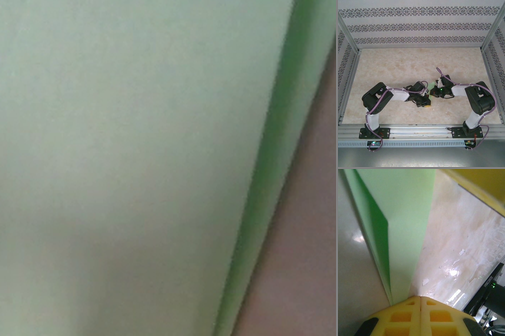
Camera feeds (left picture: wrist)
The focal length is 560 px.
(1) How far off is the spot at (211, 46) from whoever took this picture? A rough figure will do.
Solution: 6 cm from the camera.
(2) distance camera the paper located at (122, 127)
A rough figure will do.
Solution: That's 7 cm.
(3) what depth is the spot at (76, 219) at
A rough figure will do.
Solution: Maybe 8 cm.
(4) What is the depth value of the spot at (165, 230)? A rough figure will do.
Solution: 7 cm from the camera.
